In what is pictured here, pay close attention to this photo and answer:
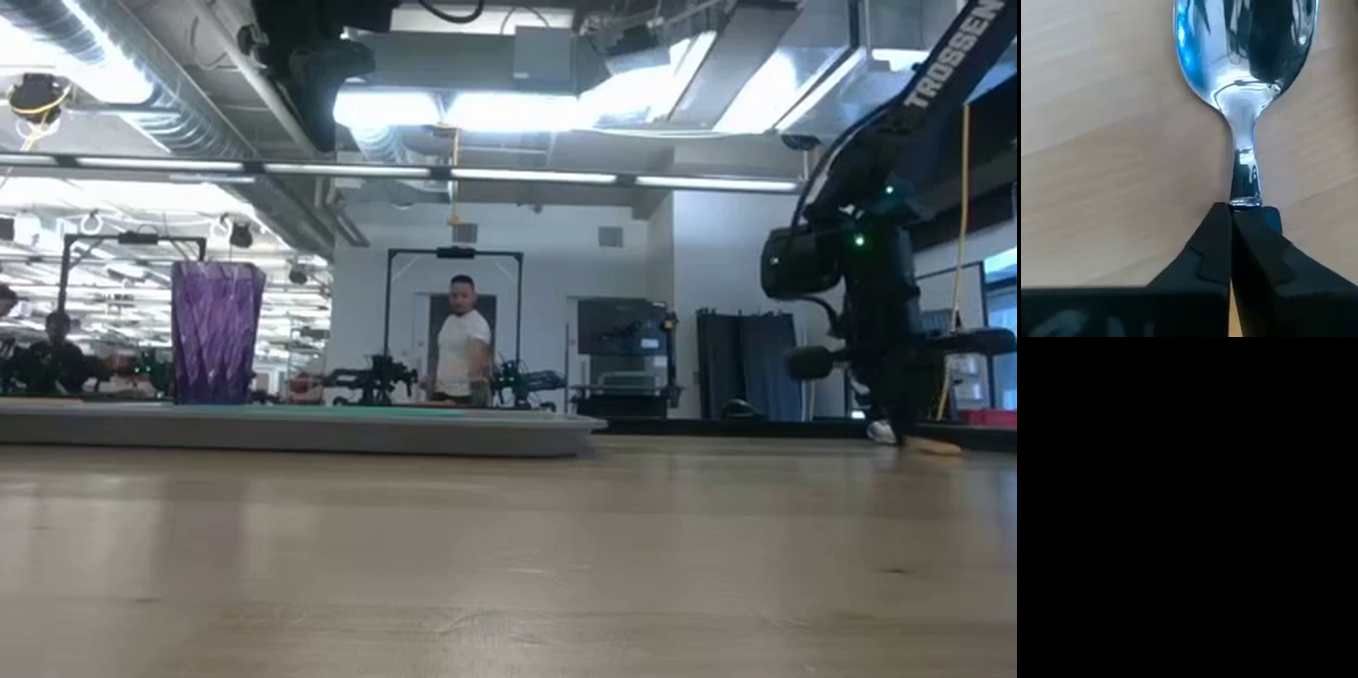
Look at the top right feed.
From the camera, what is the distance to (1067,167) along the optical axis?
108 mm

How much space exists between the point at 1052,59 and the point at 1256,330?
0.319ft

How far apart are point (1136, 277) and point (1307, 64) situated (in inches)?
3.76

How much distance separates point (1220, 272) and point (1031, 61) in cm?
8.8

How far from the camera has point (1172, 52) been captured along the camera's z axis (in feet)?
0.34

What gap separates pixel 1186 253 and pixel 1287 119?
0.07m

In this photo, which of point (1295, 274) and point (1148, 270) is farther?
point (1148, 270)

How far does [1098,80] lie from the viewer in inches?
4.15

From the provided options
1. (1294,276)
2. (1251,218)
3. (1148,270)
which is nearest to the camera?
(1294,276)

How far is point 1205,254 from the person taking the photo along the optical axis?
0.227 ft

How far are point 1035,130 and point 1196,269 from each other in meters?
0.07

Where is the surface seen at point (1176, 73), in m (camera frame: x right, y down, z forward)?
(-0.004, -0.031, 0.106)

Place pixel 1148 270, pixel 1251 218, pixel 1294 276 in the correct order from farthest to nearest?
pixel 1148 270 → pixel 1251 218 → pixel 1294 276

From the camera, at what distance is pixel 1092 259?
113 millimetres

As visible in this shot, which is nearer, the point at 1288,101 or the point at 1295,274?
the point at 1295,274

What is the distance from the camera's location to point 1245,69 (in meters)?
0.10

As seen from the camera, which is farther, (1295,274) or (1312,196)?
(1312,196)

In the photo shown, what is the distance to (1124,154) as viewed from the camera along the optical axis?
0.11m

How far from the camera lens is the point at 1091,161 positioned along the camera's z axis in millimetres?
108

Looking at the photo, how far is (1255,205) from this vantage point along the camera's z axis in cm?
11.2

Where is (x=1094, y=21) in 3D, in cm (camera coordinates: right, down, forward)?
(-3.0, -4.6, 10.2)

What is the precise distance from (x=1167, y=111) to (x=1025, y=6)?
0.05m

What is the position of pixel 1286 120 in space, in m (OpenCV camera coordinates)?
(0.034, -0.017, 0.112)
